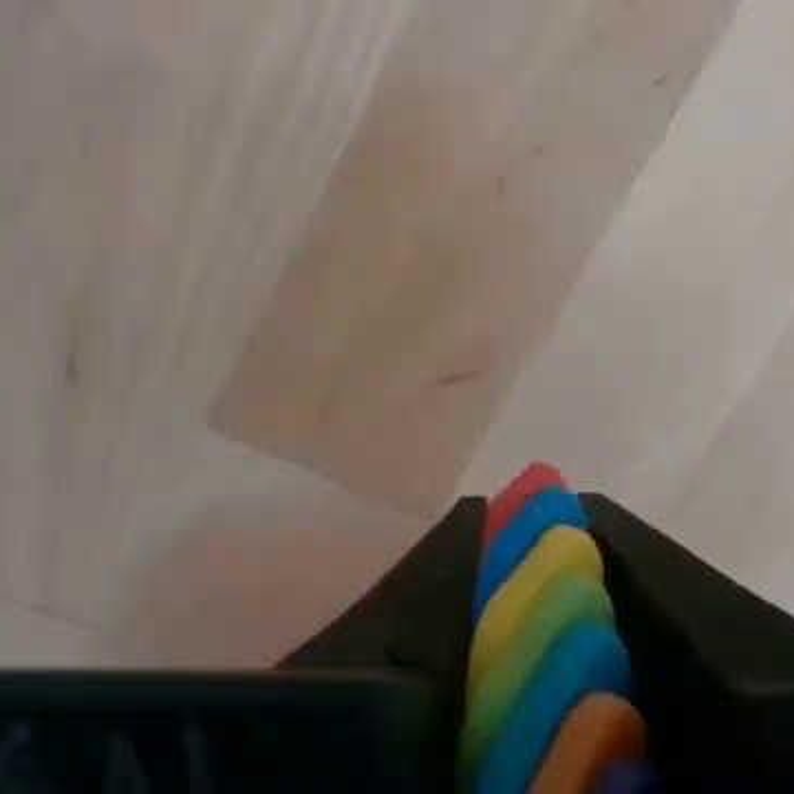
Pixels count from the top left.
The separation between the fingertips and the measuring cups at (548, 629) measures 34 mm.
